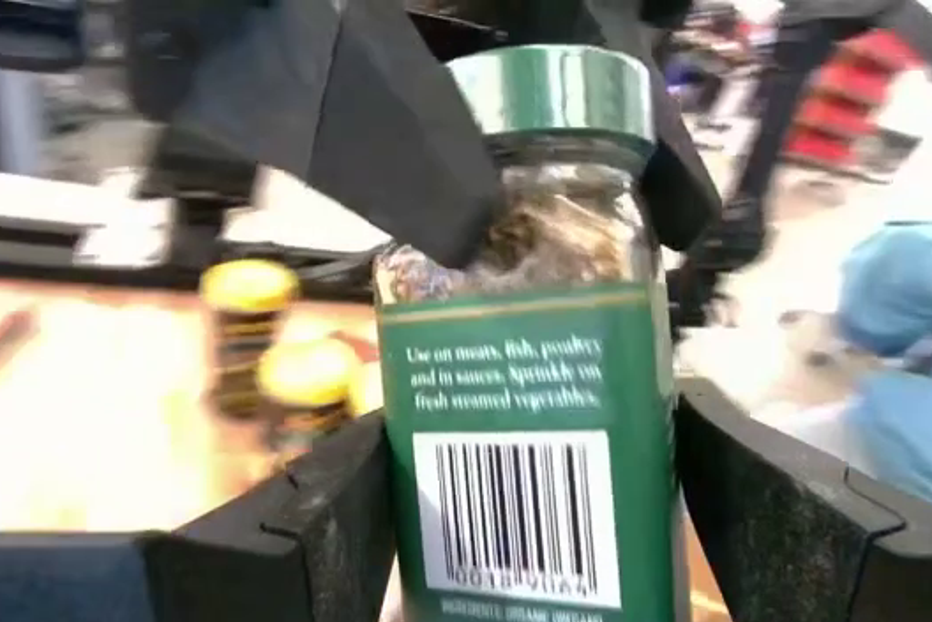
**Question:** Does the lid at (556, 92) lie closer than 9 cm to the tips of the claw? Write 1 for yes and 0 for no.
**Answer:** 1

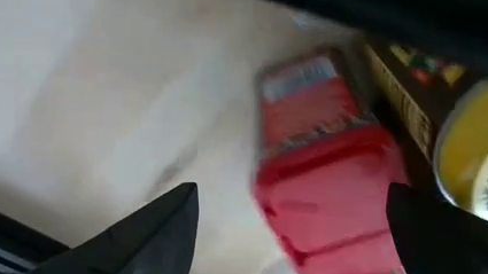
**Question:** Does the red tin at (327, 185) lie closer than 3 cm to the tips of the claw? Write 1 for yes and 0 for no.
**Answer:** 1

